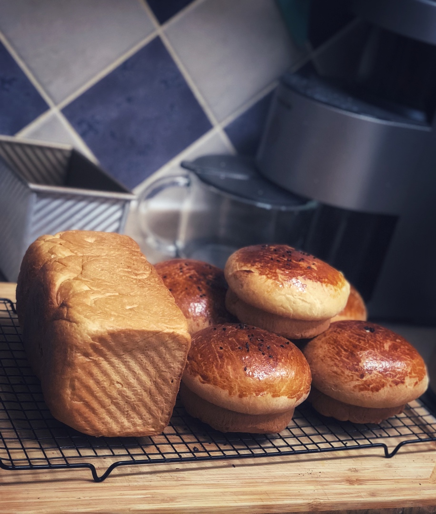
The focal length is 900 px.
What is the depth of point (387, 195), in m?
0.888
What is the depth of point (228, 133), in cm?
103.0
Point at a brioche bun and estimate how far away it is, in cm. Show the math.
Location: (245, 371)
Endpoints: (188, 358), (309, 386)
Size in the image = √((309 − 188)² + (386 − 358)²) = 124 px
True size ≈ 9.3 cm
Depth = focal length × true size ÷ size in the image = 900 × 9.3 ÷ 124 = 67.5 cm
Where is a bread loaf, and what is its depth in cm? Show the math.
Location: (101, 332)
Endpoints: (61, 232), (143, 434)
Size in the image = √((143 − 61)² + (434 − 232)²) = 218 px
True size ≈ 15.7 cm
Depth = focal length × true size ÷ size in the image = 900 × 15.7 ÷ 218 = 64.8 cm
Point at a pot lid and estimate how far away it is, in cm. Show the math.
Location: (243, 181)
Endpoints: (183, 161), (307, 206)
Size in the image = √((307 − 183)² + (206 − 161)²) = 132 px
True size ≈ 13.6 cm
Depth = focal length × true size ÷ size in the image = 900 × 13.6 ÷ 132 = 92.7 cm
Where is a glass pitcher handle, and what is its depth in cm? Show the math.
Location: (145, 209)
Endpoints: (153, 246), (164, 177)
Size in the image = √((164 − 153)² + (246 − 177)²) = 70 px
True size ≈ 7.5 cm
Depth = focal length × true size ÷ size in the image = 900 × 7.5 ÷ 70 = 96.4 cm
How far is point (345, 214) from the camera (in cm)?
90.9
